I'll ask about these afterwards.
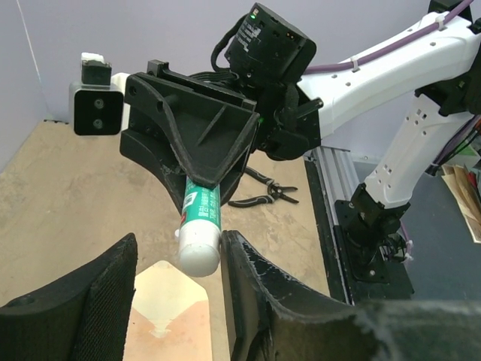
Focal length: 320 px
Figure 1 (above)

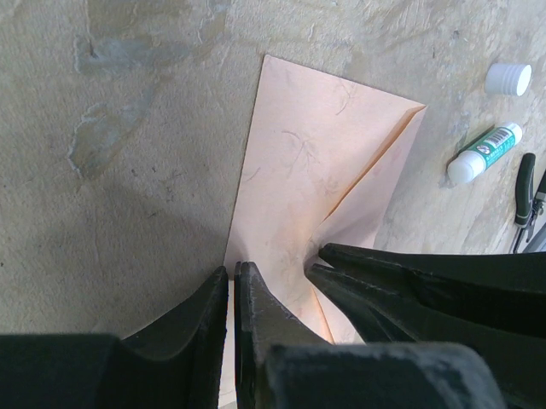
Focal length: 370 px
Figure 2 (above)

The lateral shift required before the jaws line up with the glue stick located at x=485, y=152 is 17 cm right.
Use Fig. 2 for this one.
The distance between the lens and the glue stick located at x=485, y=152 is 25 cm.
